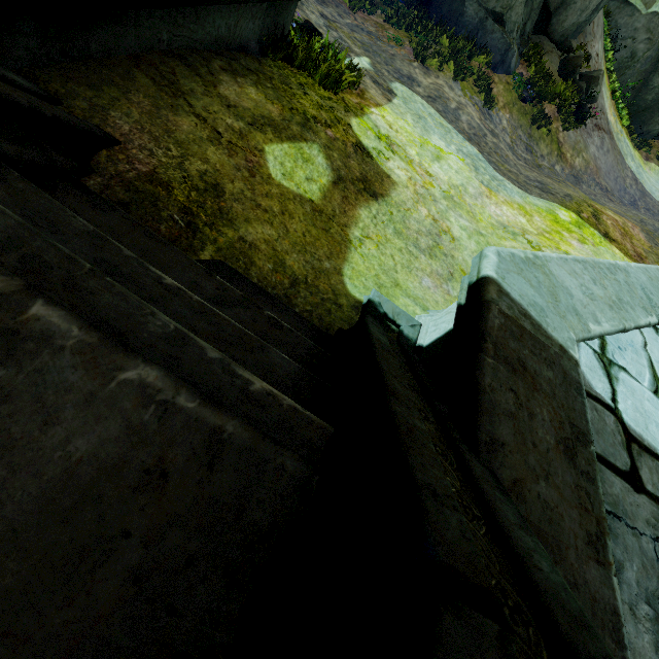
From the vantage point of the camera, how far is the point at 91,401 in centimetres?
72

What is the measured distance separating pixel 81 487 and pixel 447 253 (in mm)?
3935

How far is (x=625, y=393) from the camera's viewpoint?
2031mm

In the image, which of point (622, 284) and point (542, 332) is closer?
point (542, 332)

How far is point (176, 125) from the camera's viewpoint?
2.30 metres

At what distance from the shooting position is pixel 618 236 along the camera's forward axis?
798 cm

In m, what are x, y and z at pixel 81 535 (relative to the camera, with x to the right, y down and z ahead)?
(-0.46, 0.38, 0.61)

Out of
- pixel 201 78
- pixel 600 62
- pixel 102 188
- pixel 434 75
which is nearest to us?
pixel 102 188

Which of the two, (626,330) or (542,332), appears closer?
(542,332)

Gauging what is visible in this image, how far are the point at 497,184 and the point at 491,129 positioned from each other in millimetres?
3920

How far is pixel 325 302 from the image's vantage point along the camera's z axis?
2391mm

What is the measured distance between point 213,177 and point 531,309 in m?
2.23

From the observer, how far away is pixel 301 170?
9.85 ft

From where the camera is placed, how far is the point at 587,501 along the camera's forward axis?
1.31 metres

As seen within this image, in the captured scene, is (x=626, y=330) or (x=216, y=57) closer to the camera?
(x=626, y=330)

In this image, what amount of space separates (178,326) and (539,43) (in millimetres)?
17768

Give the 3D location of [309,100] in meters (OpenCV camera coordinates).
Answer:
(-0.23, -2.65, 3.81)

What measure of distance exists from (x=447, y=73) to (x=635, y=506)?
37.2 feet

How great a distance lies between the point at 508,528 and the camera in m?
0.84

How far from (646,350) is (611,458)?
5.02 feet

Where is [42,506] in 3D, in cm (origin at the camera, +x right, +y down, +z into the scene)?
(-53, 33, 61)

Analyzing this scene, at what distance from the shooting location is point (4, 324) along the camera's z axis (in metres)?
0.72

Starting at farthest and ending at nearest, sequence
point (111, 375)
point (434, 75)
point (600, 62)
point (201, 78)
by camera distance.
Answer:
point (600, 62)
point (434, 75)
point (201, 78)
point (111, 375)
